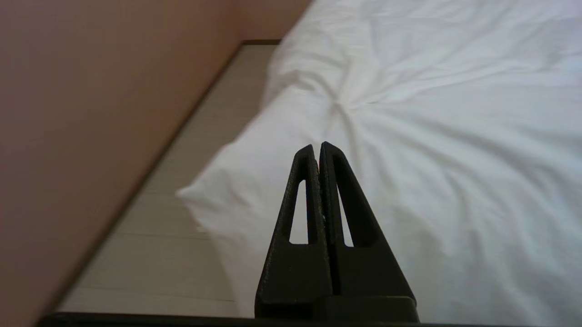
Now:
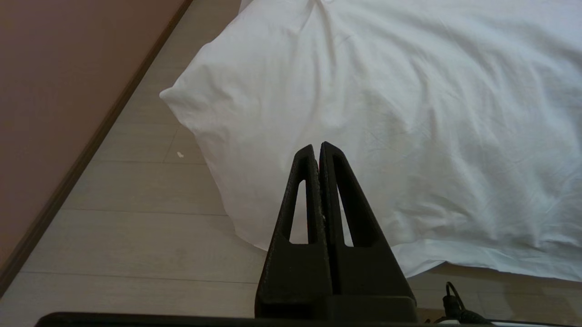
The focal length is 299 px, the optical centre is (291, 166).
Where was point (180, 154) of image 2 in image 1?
[198, 229]
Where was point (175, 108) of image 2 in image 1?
[192, 207]
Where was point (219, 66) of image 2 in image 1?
[237, 172]
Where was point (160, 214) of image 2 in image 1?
[175, 297]
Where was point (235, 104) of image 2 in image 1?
[252, 211]
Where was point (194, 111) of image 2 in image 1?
[211, 213]
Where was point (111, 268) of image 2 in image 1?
out of view
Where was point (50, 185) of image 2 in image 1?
[70, 261]
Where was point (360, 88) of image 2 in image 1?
[389, 203]
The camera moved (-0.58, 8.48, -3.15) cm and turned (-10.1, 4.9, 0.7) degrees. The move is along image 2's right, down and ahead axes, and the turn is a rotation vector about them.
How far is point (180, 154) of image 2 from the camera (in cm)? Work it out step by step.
In image 1: (198, 229)
Lens distortion: small
Corrected for the turn = (198, 229) rotated by (10.1, -4.9, -0.7) degrees = (172, 178)
Parallax in y = 178 - 154 = 24 px
Pixels from centre = 178 - 166 = 12 px
Depth = (focal length × move down - pixels from centre × move ahead) / parallax = (299 × 8.48 - 12 × (-3.15)) / 24 = (2535.52 - (-37.8)) / 24 = 2573.32 / 24 = 107.2 cm
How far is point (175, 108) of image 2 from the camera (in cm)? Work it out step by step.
In image 1: (192, 207)
Lens distortion: small
Corrected for the turn = (192, 207) rotated by (10.1, -4.9, -0.7) degrees = (164, 156)
Parallax in y = 156 - 108 = 48 px
Pixels from centre = 156 - 166 = -10 px
Depth = (focal length × move down - pixels from centre × move ahead) / parallax = (299 × 8.48 - (-10) × (-3.15)) / 48 = (2535.52 - 31.5) / 48 = 2504.02 / 48 = 52.2 cm
